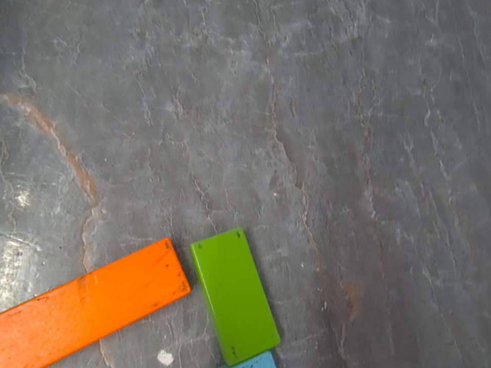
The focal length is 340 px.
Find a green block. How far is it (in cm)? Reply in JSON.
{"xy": [235, 298], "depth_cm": 17.5}
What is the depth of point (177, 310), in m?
0.182
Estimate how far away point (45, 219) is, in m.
0.177
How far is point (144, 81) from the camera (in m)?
0.202
